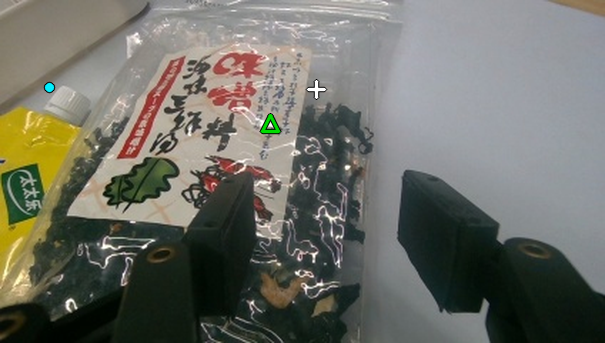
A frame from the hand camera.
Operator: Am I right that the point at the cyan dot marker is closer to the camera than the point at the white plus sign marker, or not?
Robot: No.
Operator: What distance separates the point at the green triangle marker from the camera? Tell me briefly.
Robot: About 6.1 inches from the camera.
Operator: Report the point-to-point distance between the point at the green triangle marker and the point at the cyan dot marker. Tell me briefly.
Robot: Close to 8.0 inches.
